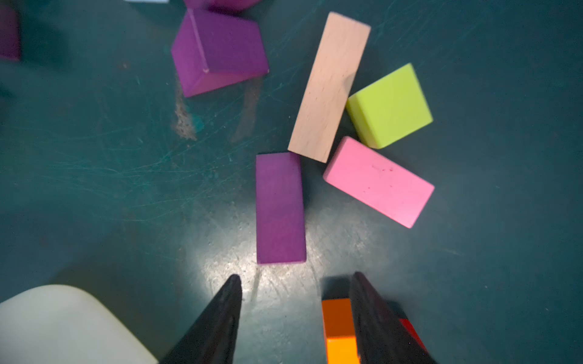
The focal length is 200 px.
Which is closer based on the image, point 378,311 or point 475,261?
point 378,311

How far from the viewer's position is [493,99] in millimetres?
129

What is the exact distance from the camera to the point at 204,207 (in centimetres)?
14.1

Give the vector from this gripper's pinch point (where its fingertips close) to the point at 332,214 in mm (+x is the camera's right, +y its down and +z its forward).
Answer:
(27, -24, 45)

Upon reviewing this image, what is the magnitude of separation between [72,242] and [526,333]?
0.336 meters

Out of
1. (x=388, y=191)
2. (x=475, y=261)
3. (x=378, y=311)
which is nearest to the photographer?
(x=378, y=311)

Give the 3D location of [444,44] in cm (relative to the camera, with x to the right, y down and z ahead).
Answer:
(9.3, -7.3, 12.5)

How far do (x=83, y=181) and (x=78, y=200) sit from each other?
13 millimetres

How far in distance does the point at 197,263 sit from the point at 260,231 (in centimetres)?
6.4

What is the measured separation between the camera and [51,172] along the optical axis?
140 millimetres

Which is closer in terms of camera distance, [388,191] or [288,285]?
[388,191]

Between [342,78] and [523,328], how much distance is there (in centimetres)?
21.4

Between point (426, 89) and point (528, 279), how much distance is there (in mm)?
147

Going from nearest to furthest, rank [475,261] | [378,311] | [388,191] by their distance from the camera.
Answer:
[378,311], [388,191], [475,261]

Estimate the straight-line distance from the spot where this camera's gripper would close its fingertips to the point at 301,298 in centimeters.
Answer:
6.5

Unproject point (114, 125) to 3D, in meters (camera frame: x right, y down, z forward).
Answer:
(-0.117, -0.029, 0.135)

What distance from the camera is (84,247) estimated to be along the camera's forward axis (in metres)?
0.147

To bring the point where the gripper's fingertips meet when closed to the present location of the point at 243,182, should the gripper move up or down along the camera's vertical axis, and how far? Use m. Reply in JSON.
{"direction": "up", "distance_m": 0.045}

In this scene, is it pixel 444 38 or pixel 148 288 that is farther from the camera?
pixel 148 288

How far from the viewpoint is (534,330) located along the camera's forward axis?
150mm

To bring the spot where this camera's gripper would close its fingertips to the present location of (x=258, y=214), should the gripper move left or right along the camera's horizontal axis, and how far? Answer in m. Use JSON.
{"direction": "left", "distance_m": 0.020}

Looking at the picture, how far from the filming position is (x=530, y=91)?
12.8 centimetres

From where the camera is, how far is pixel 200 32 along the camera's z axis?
10.2 cm

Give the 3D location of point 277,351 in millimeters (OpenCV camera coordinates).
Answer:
(-10, 127, 156)

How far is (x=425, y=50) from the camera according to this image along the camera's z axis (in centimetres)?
12.5

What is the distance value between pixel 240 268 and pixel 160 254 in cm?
5.8

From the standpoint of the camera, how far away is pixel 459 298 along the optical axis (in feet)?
0.484
